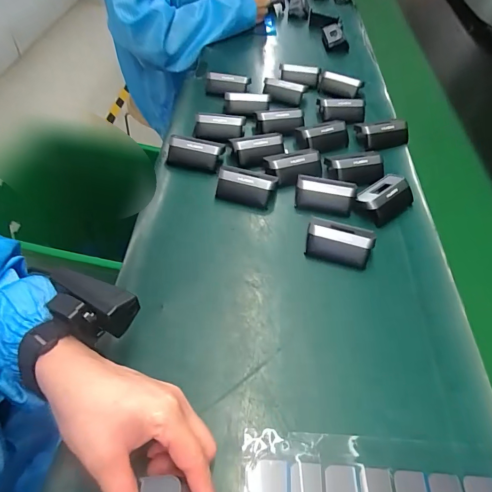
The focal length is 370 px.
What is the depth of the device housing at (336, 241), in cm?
40.9
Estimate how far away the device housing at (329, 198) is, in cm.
45.0
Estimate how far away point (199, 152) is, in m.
0.475
